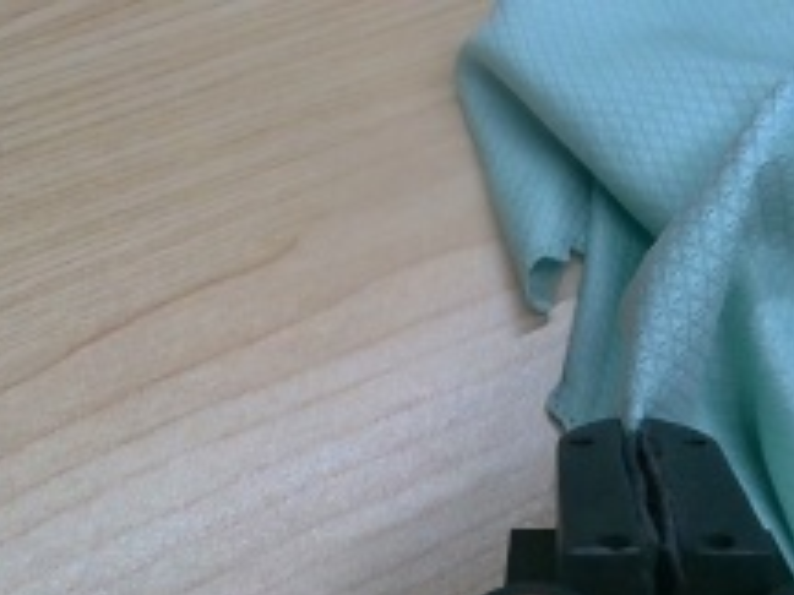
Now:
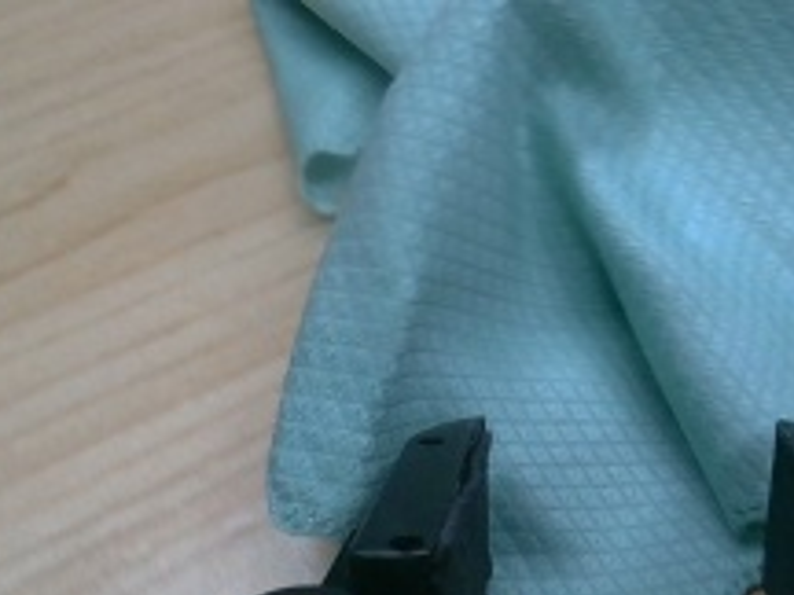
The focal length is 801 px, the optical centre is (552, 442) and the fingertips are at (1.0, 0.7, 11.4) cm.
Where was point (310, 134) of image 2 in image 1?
[535, 238]
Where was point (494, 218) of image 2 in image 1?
[707, 356]
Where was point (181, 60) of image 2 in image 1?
[389, 125]
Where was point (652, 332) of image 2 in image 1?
out of view
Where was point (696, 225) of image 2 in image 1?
out of view
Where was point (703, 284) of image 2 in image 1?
out of view
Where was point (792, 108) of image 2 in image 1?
out of view
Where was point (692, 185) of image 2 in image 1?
out of view
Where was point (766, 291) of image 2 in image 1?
out of view
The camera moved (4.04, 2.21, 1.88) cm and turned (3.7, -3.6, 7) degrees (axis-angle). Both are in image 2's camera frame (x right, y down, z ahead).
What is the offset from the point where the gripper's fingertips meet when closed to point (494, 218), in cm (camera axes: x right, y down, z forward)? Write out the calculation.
In image 1: (707, 356)
Lens distortion: small
Corrected for the turn = (707, 356) rotated by (-3.7, 3.6, -7) degrees = (750, 386)
Shift in x = 750 − 494 = 256 px
Pixels from centre = 750 − 552 = 198 px
Depth = (focal length × move right − pixels from centre × move ahead) / shift = (801 × 4.04 − 198 × 1.88) / 256 = (3236.04 − 372.24) / 256 = 2863.8 / 256 = 11.2 cm
Right of the camera = (x − centre x) × depth / focal length = (494 − 552) × 11.2 / 801 = -0.8 cm
Down from the camera = (y − centre y) × depth / focal length = (218 − 442) × 11.2 / 801 = -3.1 cm
From the fingertips = (right, down, depth) − fingertips = (-0.8, -3.1, 11.2) − (1.0, 0.7, 11.4) = (-1.8, -3.8, -0.2) cm
If I closed now, would that point be between the fingertips? no
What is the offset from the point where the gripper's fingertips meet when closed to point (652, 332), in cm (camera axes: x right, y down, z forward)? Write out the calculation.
In image 1: out of view, so can't triangulate
Depth by eye ≈ 10.7 cm
Right of the camera = (x − centre x) × depth / focal length = (652 − 552) × 10.7 / 801 = 1.3 cm
Down from the camera = (y − centre y) × depth / focal length = (332 − 442) × 10.7 / 801 = -1.5 cm
From the fingertips = (right, down, depth) − fingertips = (1.3, -1.5, 10.7) − (1.0, 0.7, 11.4) = (0.3, -2.2, -0.7) cm
If I closed now, would that point be between the fingertips? no
